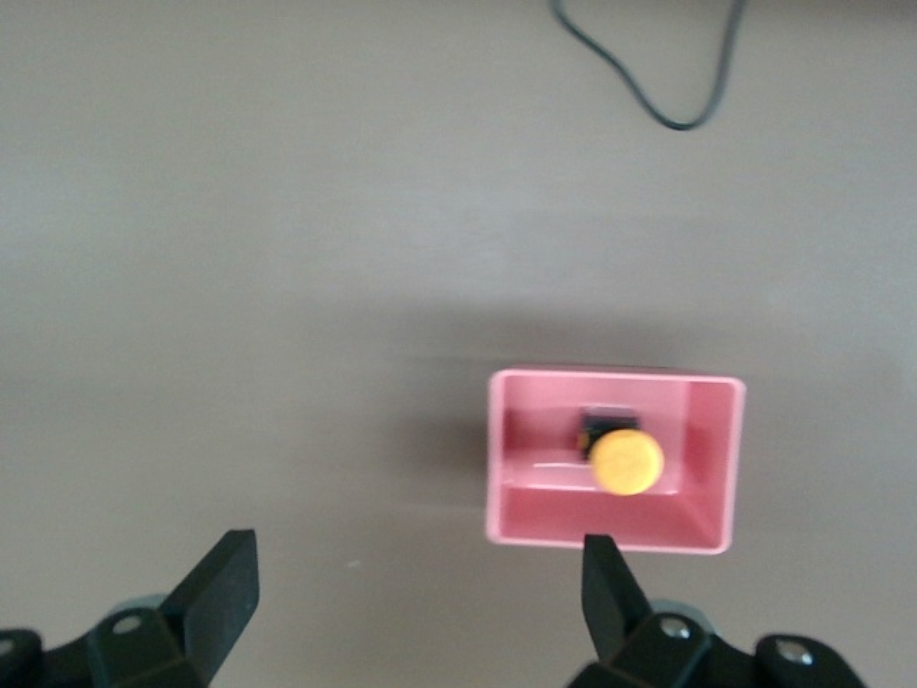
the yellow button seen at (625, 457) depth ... 31.8 cm
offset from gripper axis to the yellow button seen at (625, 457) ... 10.6 cm right; 2.2 cm down
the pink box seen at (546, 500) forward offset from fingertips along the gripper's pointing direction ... 22.1 cm
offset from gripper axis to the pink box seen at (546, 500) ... 7.3 cm right; 7.6 cm down
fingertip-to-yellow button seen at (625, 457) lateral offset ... 10.6 cm right
